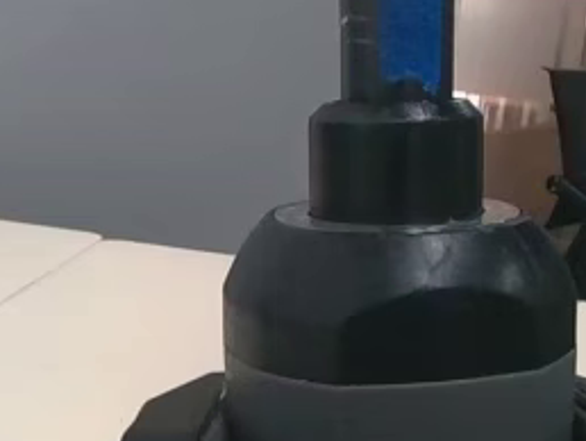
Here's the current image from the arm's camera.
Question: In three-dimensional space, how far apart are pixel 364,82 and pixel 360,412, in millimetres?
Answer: 29

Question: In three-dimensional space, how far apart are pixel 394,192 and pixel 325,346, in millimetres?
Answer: 15

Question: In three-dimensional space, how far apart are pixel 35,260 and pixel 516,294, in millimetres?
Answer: 527

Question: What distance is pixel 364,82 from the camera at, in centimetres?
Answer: 8.1

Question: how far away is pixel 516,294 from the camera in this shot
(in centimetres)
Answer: 7.5

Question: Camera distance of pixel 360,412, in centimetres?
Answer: 7.4

